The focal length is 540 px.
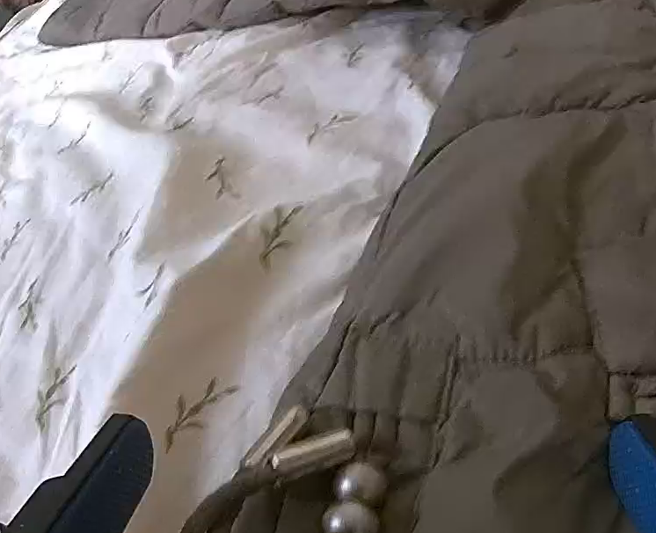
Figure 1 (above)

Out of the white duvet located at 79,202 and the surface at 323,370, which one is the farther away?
The white duvet located at 79,202

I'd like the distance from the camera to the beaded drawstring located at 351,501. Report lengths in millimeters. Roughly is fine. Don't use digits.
One hundred two millimetres

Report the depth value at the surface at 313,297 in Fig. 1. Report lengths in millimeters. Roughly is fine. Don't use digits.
One hundred seventy-two millimetres

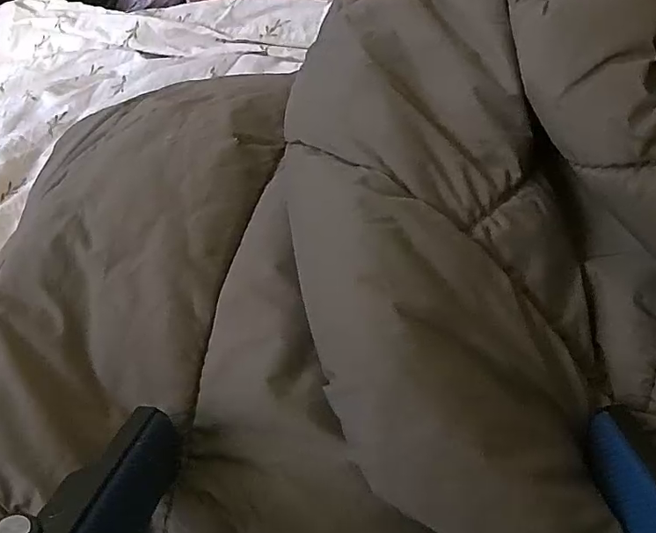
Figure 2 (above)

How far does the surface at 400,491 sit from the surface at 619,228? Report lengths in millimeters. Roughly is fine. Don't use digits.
Seventy-seven millimetres

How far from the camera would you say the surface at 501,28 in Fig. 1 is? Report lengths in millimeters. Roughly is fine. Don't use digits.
Two hundred twenty-four millimetres

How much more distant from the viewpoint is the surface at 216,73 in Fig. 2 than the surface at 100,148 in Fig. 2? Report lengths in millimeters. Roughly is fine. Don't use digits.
Two hundred two millimetres

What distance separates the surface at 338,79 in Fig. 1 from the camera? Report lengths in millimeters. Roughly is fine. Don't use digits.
Two hundred sixty-four millimetres

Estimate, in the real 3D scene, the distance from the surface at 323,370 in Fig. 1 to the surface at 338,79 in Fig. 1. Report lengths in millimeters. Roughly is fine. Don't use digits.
One hundred eighty-one millimetres

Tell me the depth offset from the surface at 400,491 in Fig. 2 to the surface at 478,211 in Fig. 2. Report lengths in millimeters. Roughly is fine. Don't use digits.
Twenty-eight millimetres

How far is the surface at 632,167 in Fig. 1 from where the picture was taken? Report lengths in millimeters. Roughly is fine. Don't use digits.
One hundred forty-six millimetres

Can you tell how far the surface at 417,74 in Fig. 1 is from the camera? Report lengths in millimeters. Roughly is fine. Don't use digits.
Two hundred fifty-five millimetres

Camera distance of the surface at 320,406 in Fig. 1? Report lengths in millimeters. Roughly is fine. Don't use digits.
One hundred eighteen millimetres

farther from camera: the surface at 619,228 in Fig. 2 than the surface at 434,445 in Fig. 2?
Yes

